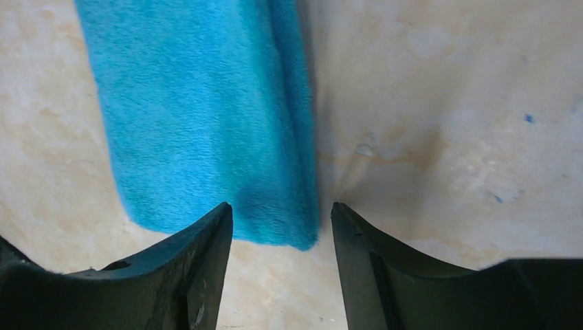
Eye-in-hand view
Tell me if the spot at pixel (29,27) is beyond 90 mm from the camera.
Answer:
Yes.
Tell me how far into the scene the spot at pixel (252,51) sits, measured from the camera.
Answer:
129 mm.
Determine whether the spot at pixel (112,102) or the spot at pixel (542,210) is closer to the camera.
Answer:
The spot at pixel (542,210).
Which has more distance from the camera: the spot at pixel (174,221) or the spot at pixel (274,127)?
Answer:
The spot at pixel (174,221).
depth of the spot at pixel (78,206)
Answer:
244 mm.
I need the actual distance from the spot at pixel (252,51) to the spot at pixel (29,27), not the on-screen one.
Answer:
183 mm.
